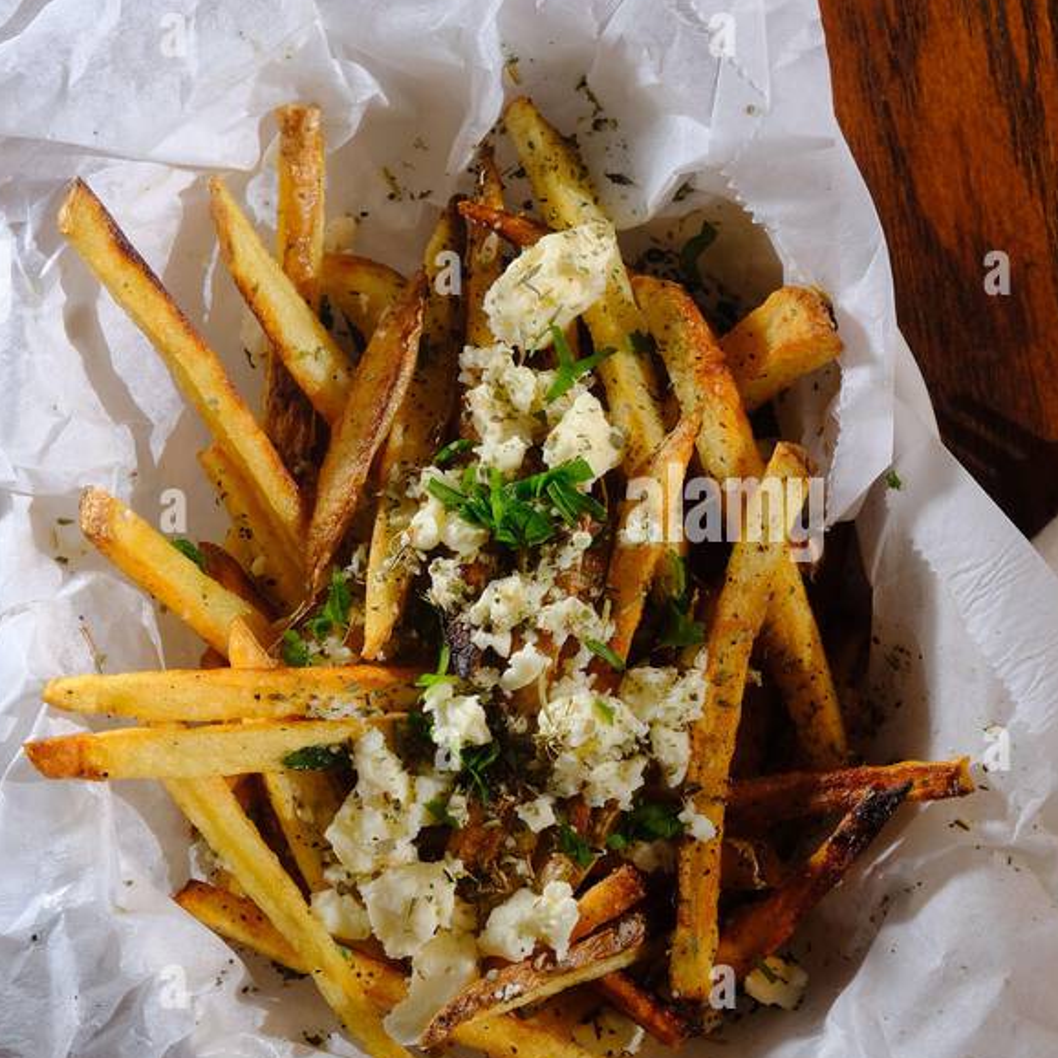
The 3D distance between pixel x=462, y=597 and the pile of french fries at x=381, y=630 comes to 11 mm.
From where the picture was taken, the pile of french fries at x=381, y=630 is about 377 mm away.
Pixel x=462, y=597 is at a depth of 379 mm.
